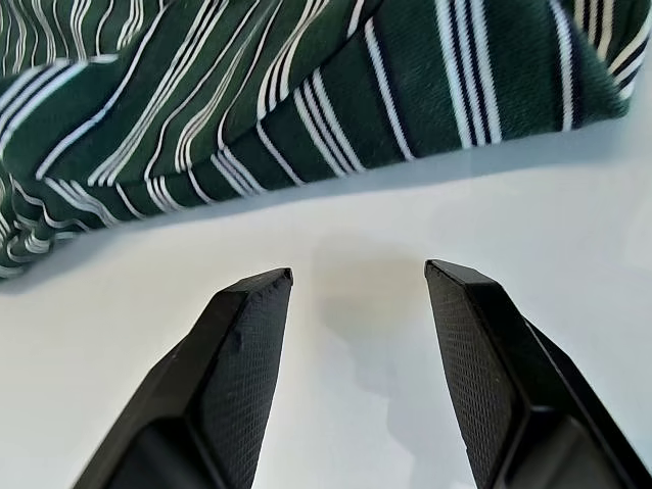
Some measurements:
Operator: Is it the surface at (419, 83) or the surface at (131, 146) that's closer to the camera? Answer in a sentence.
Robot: In the comparison between the surface at (419, 83) and the surface at (131, 146), the closer to the camera is the surface at (419, 83).
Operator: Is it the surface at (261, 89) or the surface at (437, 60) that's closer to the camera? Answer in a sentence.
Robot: In the comparison between the surface at (261, 89) and the surface at (437, 60), the closer to the camera is the surface at (437, 60).
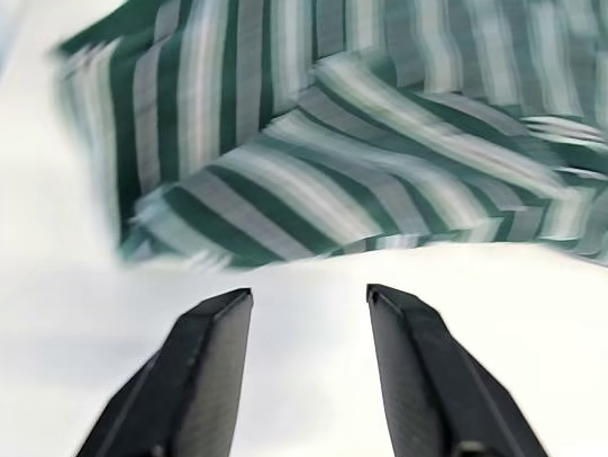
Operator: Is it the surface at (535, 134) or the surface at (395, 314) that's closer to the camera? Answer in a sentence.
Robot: In the comparison between the surface at (535, 134) and the surface at (395, 314), the closer to the camera is the surface at (395, 314).
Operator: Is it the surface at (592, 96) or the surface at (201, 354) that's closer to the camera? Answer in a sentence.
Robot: In the comparison between the surface at (592, 96) and the surface at (201, 354), the closer to the camera is the surface at (201, 354).
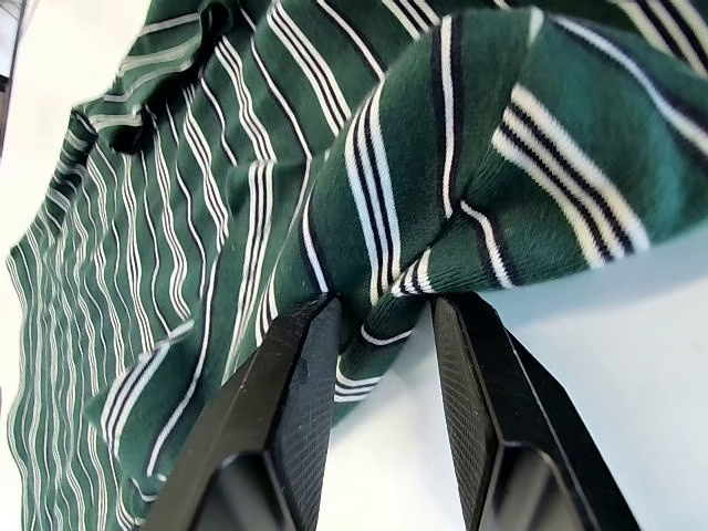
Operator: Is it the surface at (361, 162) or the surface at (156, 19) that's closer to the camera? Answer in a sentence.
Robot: In the comparison between the surface at (361, 162) and the surface at (156, 19), the closer to the camera is the surface at (361, 162).
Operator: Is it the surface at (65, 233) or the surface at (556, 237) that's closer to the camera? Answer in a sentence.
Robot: In the comparison between the surface at (65, 233) and the surface at (556, 237), the closer to the camera is the surface at (556, 237).
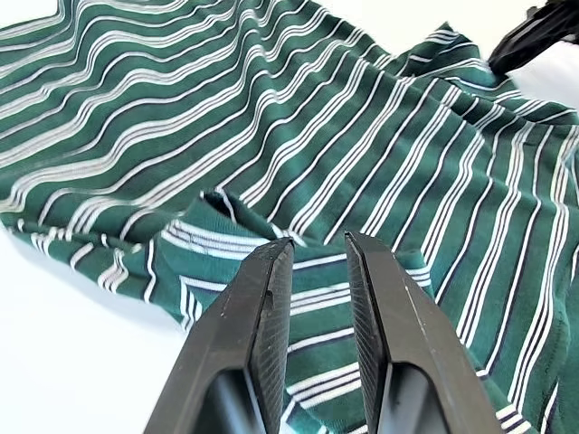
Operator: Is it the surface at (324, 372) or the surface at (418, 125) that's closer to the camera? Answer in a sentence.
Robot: In the comparison between the surface at (324, 372) and the surface at (418, 125), the closer to the camera is the surface at (324, 372).
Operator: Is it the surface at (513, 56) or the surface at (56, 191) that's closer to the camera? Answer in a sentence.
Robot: In the comparison between the surface at (513, 56) and the surface at (56, 191), the closer to the camera is the surface at (56, 191).
